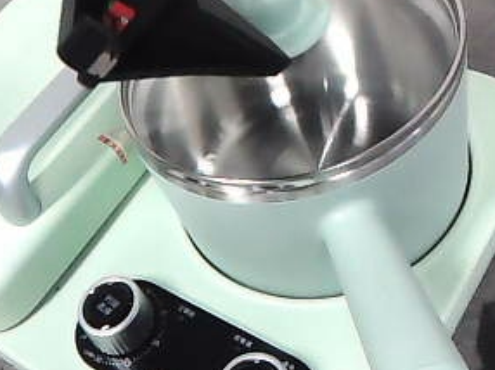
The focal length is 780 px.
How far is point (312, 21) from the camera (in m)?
0.325
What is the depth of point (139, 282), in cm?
39.9
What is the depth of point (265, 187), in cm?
30.8
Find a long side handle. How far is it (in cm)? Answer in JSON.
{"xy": [385, 310], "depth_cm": 28.7}
